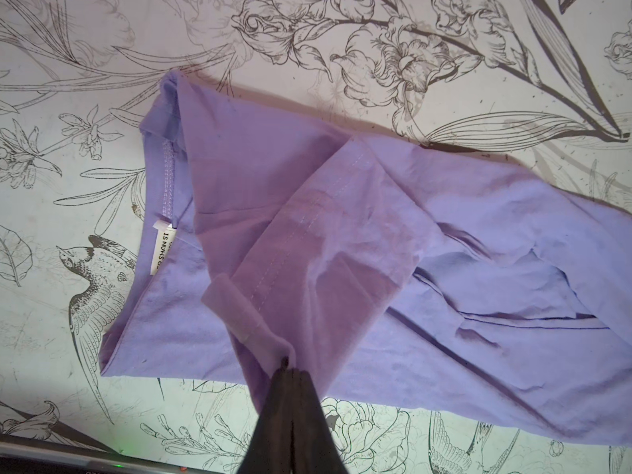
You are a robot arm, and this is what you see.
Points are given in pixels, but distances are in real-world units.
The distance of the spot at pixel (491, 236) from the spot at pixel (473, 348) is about 104 mm.
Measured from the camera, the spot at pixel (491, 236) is 264 mm away.
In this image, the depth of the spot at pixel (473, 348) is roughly 276 mm.
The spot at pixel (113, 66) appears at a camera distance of 194 mm.
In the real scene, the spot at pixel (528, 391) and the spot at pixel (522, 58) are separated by 311 mm, point to point.
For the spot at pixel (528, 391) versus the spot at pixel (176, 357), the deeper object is the spot at pixel (528, 391).
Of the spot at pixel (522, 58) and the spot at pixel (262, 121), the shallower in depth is the spot at pixel (262, 121).
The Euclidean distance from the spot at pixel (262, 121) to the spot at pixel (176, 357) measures 196 mm.
